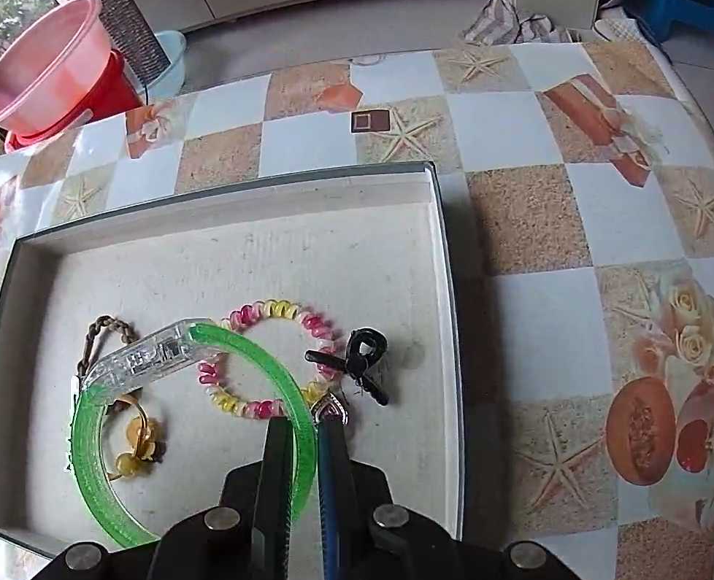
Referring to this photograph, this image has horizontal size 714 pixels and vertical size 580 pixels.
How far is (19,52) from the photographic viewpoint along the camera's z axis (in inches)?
30.06

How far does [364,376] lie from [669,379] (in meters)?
0.159

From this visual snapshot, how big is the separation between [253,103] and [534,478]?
30.0 cm

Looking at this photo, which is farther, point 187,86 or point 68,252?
point 187,86

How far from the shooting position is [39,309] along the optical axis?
0.267m

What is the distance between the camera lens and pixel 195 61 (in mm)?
1209

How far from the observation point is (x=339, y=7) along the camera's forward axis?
119.5 centimetres

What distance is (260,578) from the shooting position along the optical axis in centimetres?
5.9

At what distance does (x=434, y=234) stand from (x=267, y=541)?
18.6 centimetres

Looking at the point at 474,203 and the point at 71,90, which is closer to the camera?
the point at 474,203

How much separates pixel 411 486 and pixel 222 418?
101 mm

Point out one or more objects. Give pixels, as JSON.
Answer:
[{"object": "green bangle", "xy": [94, 462]}, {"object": "yellow hair tie", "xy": [138, 448]}]

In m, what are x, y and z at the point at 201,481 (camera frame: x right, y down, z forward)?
(-0.078, 0.098, 0.205)

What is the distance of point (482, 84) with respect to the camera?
0.910 ft

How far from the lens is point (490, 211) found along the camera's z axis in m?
0.240

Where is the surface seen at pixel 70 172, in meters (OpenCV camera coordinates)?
(-0.243, -0.107, 0.321)

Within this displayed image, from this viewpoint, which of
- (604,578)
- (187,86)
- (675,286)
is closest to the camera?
(604,578)

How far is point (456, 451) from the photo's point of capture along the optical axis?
0.177 m
